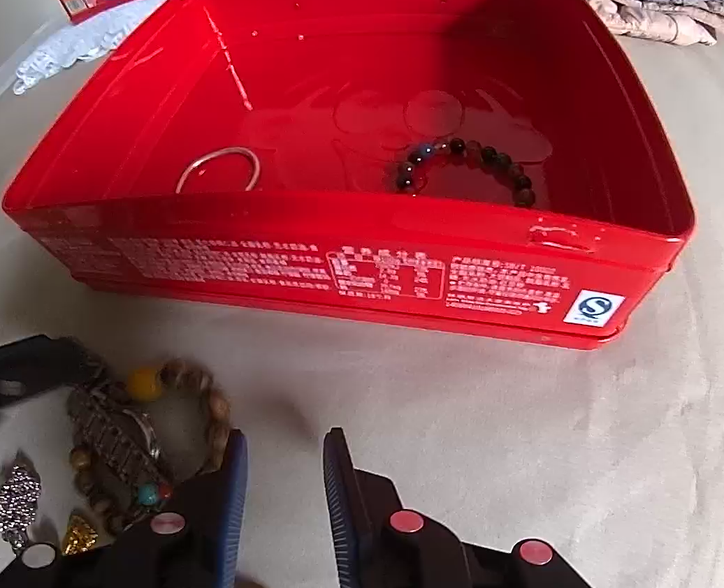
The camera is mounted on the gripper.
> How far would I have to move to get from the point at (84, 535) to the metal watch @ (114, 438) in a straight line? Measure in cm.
~4.4cm.
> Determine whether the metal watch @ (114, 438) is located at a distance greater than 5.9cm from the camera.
Yes.
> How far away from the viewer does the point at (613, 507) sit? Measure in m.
~0.115m.
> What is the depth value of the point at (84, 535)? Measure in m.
~0.123m.
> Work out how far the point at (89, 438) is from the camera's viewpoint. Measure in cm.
~14.2cm.
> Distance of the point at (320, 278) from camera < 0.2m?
Yes.
